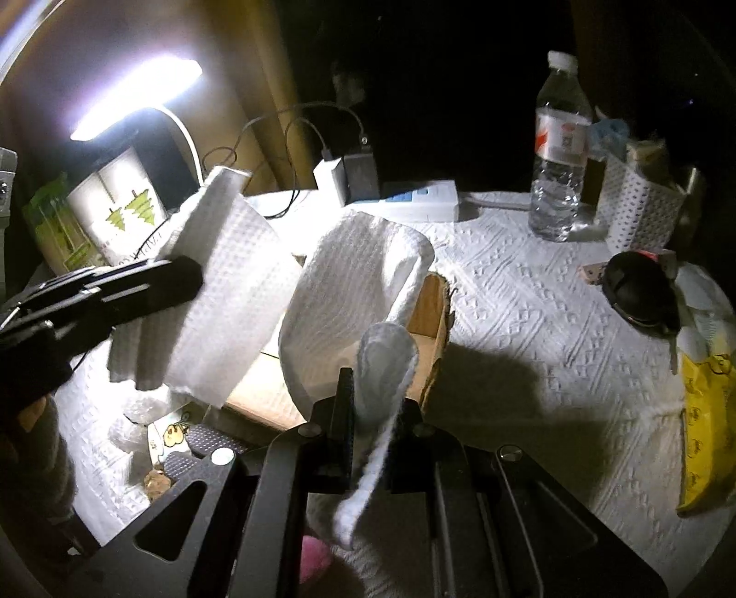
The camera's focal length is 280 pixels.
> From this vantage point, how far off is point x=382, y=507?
15.4 cm.
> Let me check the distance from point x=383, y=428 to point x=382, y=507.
12.2 cm.
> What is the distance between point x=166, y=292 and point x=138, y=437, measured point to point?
19.5 cm.
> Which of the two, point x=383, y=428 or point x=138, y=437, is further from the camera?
Point x=138, y=437.
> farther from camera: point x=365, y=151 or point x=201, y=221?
Point x=365, y=151.
